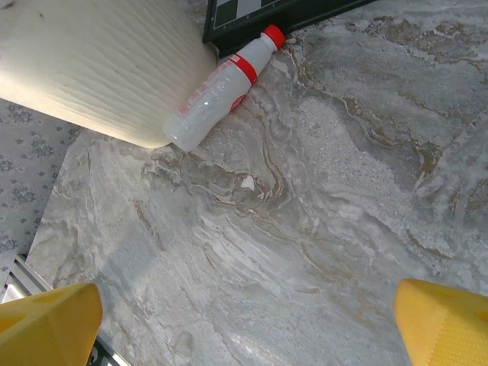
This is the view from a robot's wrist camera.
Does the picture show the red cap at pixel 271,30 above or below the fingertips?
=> The red cap at pixel 271,30 appears above the fingertips in the picture.
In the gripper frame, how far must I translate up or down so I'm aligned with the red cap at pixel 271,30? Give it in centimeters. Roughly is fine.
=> You'd move 9 centimeters up.
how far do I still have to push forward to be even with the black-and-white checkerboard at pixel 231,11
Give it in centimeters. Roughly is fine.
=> Close to 42 centimeters.
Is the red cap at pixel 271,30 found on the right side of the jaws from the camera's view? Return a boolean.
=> True
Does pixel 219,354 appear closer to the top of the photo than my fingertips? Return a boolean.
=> False.
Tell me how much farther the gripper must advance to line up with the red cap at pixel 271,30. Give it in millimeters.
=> Approximately 369 millimeters.
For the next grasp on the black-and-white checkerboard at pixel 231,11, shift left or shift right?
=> left
